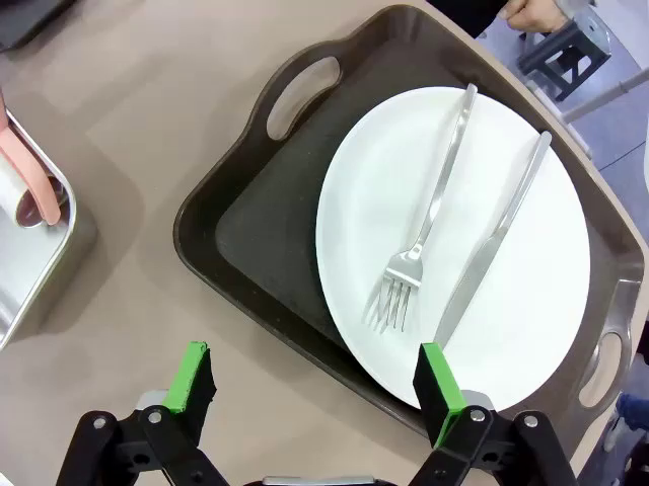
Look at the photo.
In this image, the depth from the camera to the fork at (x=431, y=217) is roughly 0.26 m.
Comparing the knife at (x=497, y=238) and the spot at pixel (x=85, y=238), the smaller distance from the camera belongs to the spot at pixel (x=85, y=238).
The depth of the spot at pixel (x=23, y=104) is 0.21 m.
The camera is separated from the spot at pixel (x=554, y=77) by 1.32 m.
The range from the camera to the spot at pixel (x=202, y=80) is 0.25 m.
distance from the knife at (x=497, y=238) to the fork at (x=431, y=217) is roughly 0.07 m
